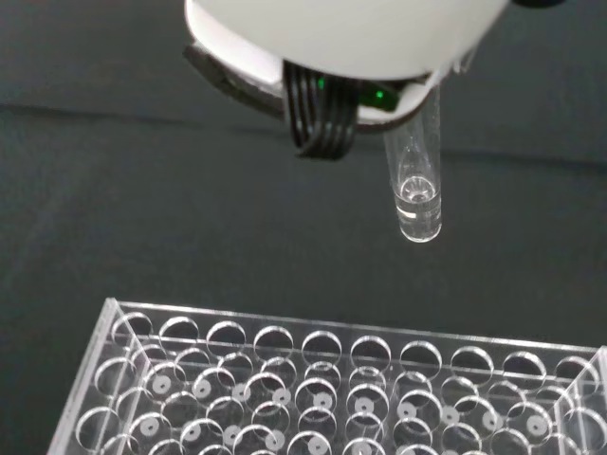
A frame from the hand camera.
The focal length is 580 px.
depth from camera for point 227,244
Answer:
16.1 inches
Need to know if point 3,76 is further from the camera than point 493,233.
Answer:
yes
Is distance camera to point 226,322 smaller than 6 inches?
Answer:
no
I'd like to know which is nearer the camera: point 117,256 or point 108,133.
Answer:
point 117,256
